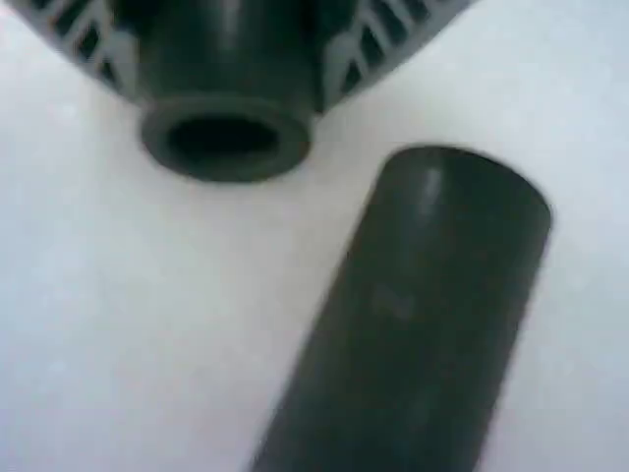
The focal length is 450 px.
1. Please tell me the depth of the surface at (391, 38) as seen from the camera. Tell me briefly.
78 mm or so.
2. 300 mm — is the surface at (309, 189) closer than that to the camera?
yes
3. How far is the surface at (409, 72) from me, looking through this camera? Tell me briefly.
Looks like 123 mm.
